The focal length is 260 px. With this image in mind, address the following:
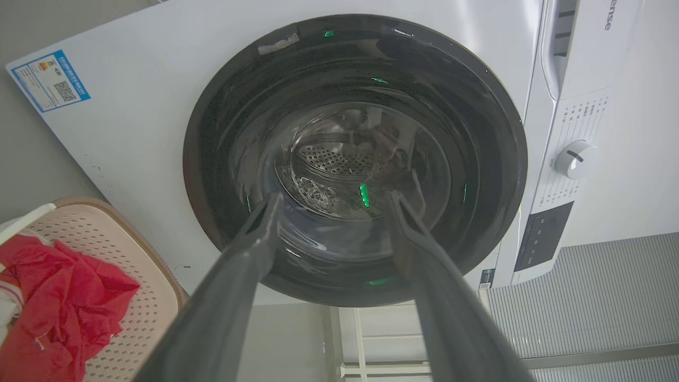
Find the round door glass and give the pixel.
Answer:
(360, 175)

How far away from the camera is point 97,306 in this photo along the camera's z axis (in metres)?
0.398

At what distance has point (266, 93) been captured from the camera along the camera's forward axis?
32.3cm

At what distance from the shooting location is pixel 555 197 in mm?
447

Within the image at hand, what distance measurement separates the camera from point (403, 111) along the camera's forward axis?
1.128ft

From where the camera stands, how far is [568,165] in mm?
394

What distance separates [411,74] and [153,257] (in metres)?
0.488

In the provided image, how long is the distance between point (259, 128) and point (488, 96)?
29.5cm

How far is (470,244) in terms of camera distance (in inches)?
16.89

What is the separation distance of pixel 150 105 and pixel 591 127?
0.668 m

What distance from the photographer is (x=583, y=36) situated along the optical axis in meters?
0.308

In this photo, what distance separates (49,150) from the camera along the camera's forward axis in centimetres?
42.3

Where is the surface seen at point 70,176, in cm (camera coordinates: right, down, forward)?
(-48.9, -1.2, 45.1)

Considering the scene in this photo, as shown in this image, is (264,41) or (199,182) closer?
(264,41)

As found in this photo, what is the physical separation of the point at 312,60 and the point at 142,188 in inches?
15.66

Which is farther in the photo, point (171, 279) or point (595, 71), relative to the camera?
point (171, 279)

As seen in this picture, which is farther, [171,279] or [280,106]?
[171,279]

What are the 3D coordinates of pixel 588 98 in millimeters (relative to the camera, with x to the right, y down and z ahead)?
(358, -121, 354)
